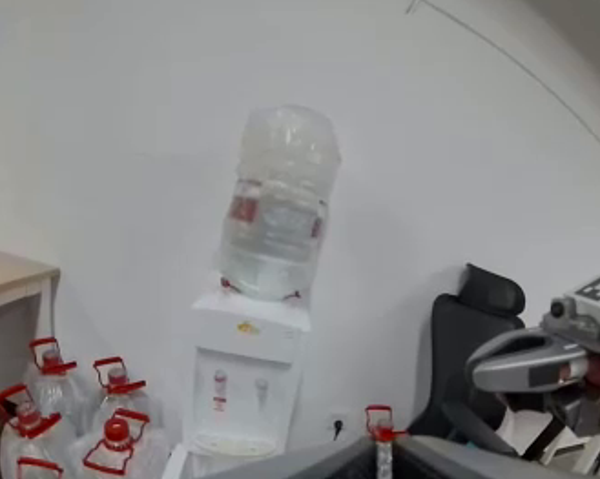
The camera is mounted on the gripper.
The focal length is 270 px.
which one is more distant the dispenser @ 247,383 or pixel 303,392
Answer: Pixel 303,392.
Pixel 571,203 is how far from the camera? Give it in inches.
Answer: Around 37.3 in.
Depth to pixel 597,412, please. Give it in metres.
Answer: Around 0.124 m.
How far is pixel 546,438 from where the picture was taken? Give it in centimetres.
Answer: Around 57.6 cm.
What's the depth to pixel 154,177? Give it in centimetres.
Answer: Around 91.4 cm.
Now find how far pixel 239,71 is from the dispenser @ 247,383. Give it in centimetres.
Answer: Around 97.3 cm.
